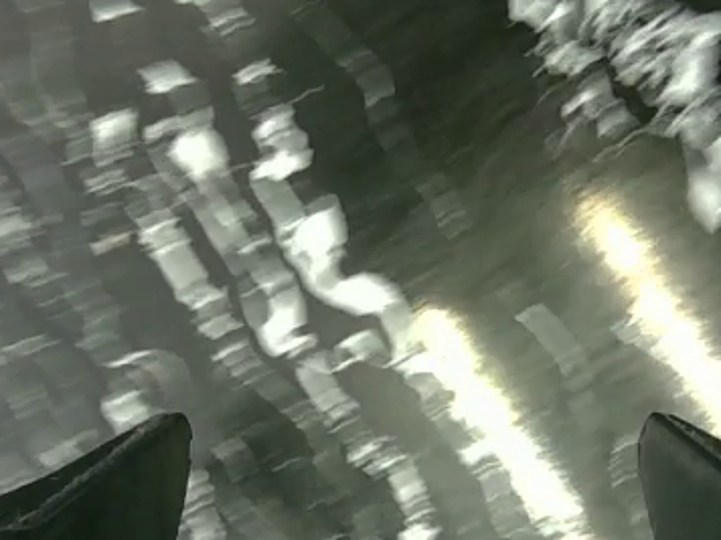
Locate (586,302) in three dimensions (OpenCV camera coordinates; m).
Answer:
(0.069, 0.010, 0.238)

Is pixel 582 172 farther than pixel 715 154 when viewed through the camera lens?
Yes

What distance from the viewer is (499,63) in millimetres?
231

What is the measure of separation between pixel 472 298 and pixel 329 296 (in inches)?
2.38

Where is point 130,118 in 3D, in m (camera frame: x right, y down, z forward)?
(-0.091, -0.060, 0.328)

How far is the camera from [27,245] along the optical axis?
15.76 inches

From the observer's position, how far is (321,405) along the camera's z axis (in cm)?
31.9

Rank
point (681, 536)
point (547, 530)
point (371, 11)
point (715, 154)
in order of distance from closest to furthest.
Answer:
point (681, 536)
point (715, 154)
point (371, 11)
point (547, 530)

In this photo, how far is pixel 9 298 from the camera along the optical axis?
426 millimetres

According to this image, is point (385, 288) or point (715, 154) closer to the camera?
point (715, 154)

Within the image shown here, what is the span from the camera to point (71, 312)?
1.305ft

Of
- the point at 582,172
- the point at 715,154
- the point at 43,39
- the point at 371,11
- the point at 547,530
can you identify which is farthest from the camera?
the point at 43,39

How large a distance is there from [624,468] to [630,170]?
97mm

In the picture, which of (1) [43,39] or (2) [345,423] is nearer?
(2) [345,423]

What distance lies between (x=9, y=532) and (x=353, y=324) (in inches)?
8.12

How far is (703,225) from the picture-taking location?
0.211m

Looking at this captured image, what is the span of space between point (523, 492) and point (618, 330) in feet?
0.248

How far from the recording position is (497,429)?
0.273 metres

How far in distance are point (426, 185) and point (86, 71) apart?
0.527 feet

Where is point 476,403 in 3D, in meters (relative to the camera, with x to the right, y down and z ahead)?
(0.041, 0.047, 0.274)

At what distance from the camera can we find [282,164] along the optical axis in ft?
0.952

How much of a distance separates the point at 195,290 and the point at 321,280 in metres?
0.069

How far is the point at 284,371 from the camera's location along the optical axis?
0.325 metres
